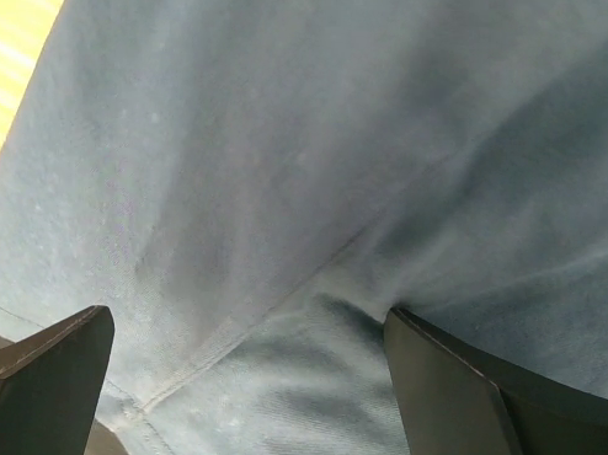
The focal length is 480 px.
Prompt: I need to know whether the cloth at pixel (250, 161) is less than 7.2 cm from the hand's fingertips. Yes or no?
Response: Yes

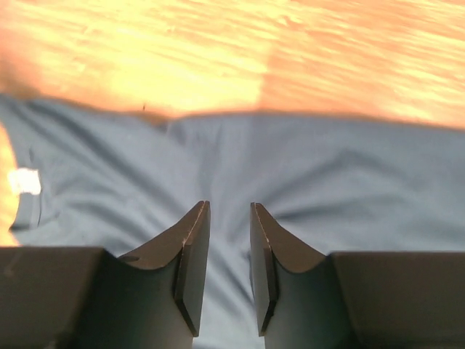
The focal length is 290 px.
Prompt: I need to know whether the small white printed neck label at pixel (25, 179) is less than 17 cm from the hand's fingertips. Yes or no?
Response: No

